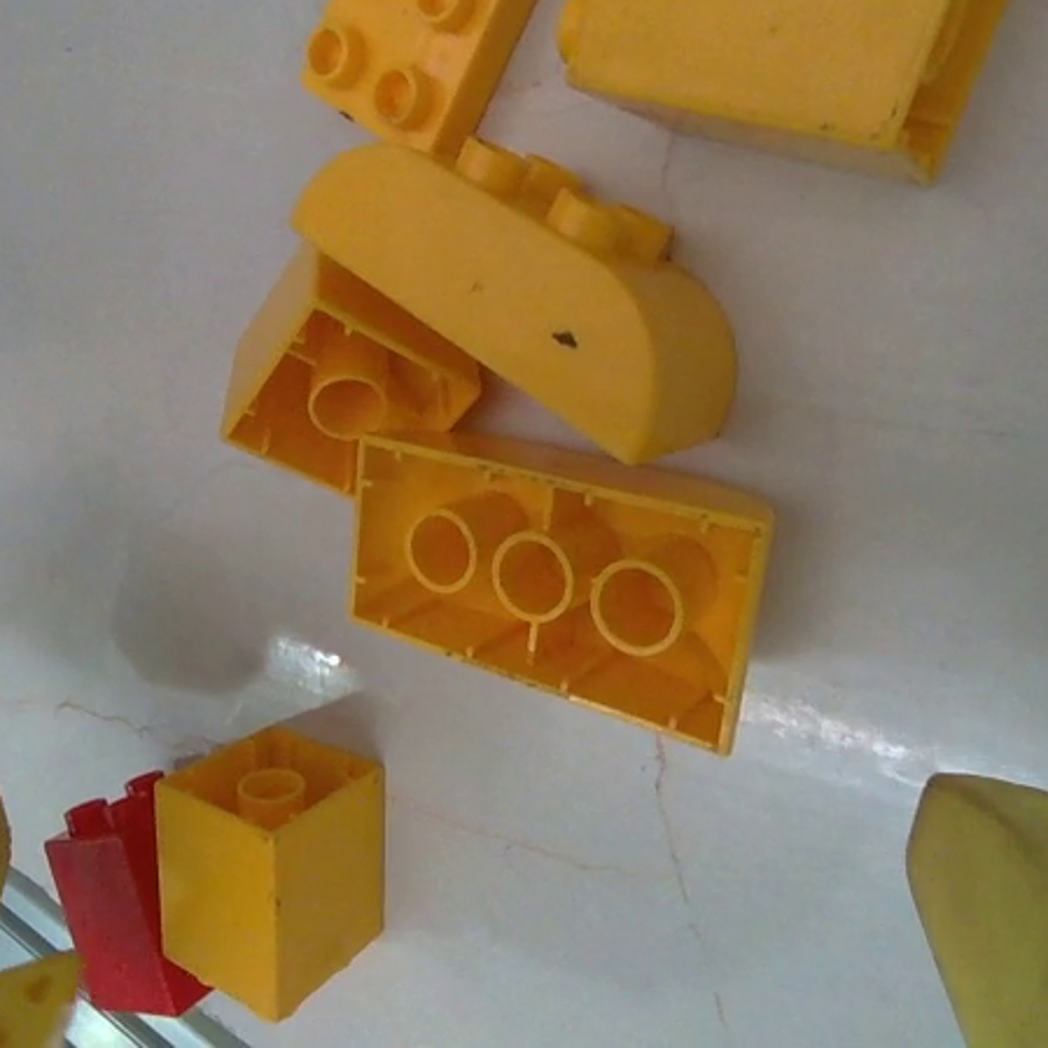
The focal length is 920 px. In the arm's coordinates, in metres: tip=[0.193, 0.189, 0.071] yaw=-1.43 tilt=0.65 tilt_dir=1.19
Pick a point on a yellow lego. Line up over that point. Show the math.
Yellow lego: at (594, 580)
Going straight down, the gripper lands at: (614, 696)
Offset right in the picture: about -0.005 m
Offset up in the picture: about 0.015 m
Picture right, in the arm's axes = (cos(yaw), sin(yaw)) = (cos(-1.43), sin(-1.43)) = (0.140, -0.990)
Picture up, in the arm's axes = (-sin(yaw), cos(yaw)) = (0.990, 0.140)
Move = offset right * picture right + offset up * picture up = -0.005 * (0.140, -0.990) + 0.015 * (0.990, 0.140) = (0.014, 0.007) m
Target = tip + move = (0.193, 0.189) + (0.014, 0.007) = (0.207, 0.196) m
Length of the move = sqrt(0.014^2 + 0.007^2) = 0.016 m
Lined up already (within 0.02 m)? 0.016 < 0.02, so yes
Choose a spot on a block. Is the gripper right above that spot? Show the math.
Block: at (271, 825)
Going straight down, the gripper lands at: (614, 696)
Offset right in the picture: about -0.065 m
Offset up in the picture: about -0.038 m
Picture right, in the arm's axes = (cos(yaw), sin(yaw)) = (cos(-1.43), sin(-1.43)) = (0.140, -0.990)
Picture up, in the arm's axes = (-sin(yaw), cos(yaw)) = (0.990, 0.140)
Move = offset right * picture right + offset up * picture up = -0.065 * (0.140, -0.990) + (-0.038) * (0.990, 0.140) = (-0.047, 0.059) m
Target = tip + move = (0.193, 0.189) + (-0.047, 0.059) = (0.146, 0.248) m
Length of the move = sqrt((-0.047)^2 + 0.059^2) = 0.075 m
Lined up (within 0.02 m)? 0.075 >= 0.02, so no
